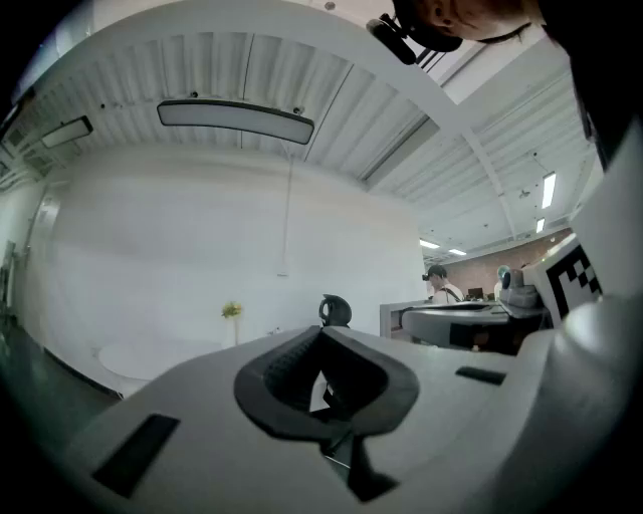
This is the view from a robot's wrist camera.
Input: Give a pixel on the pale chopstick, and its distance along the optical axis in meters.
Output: Pale chopstick not visible
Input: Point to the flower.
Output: [231, 310]
